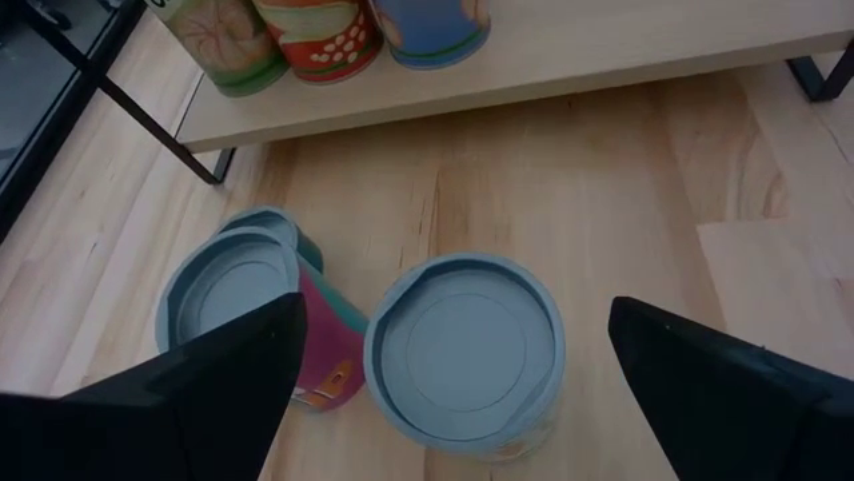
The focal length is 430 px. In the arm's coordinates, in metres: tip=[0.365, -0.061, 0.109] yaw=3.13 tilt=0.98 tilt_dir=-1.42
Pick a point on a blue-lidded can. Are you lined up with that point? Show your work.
Blue-lidded can: at (463, 350)
Where the gripper would land if lowered straight down: (488, 365)
Gap right in the image ≈ -0.008 m
Gap up in the image ≈ 0.006 m
Image right, in the arm's axes = (cos(yaw), sin(yaw)) = (cos(3.13), sin(3.13)) = (-1.000, 0.012)
Image up, in the arm's axes = (-sin(yaw), cos(yaw)) = (-0.012, -1.000)
Move = gap right * image right + gap up * image up = -0.008 * (-1.000, 0.012) + 0.006 * (-0.012, -1.000) = (0.008, -0.006) m
Target = tip + move = (0.365, -0.061) + (0.008, -0.006) = (0.373, -0.067) m
Distance to move = sqrt(0.008^2 + (-0.006)^2) = 0.010 m
Lined up (within 0.02 m)? 0.010 < 0.02, so yes
